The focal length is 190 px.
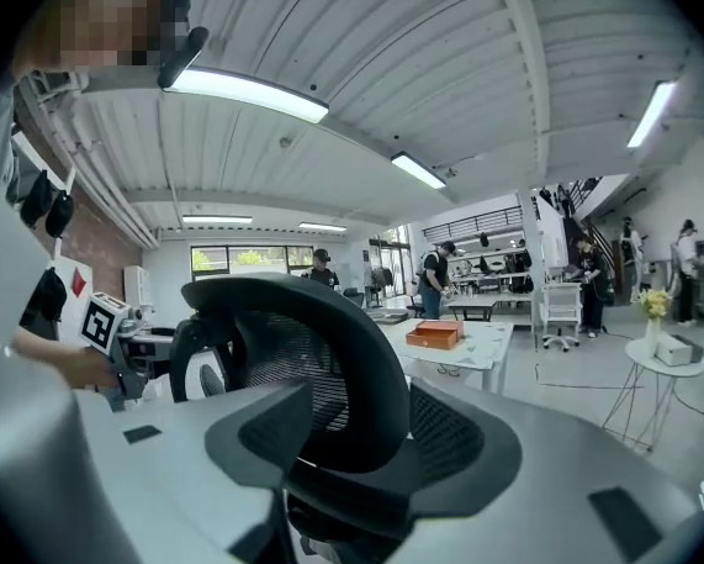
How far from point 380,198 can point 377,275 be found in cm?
277.3

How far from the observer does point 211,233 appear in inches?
157.77

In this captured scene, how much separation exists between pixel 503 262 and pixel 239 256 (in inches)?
246.08

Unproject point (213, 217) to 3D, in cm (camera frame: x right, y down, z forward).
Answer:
(-236.9, -111.4, 272.1)

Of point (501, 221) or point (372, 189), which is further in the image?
point (501, 221)

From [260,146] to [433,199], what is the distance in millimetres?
3692

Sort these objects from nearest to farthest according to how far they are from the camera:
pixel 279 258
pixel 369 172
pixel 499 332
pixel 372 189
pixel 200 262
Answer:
pixel 499 332 → pixel 369 172 → pixel 372 189 → pixel 200 262 → pixel 279 258

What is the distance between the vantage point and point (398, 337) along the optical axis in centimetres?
110.7

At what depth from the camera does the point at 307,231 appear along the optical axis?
560.0cm

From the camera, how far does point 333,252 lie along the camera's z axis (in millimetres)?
5938

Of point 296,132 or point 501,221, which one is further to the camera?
point 501,221

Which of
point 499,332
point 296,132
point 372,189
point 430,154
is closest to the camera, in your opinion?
point 499,332

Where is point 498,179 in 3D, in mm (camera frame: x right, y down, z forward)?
(2890, -2081, 2846)

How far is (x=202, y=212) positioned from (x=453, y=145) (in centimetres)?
451.1

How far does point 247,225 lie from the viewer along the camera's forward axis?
14.093 ft

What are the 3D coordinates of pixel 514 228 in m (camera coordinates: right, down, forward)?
(3.139, -1.068, 2.830)

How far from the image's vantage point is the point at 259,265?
496.5 cm

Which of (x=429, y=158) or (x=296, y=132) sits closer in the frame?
(x=296, y=132)

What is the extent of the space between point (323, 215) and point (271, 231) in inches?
78.66

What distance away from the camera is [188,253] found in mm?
3813

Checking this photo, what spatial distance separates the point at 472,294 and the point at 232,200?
4.766 m

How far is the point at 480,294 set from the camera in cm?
352.1

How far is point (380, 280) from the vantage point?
6098 mm
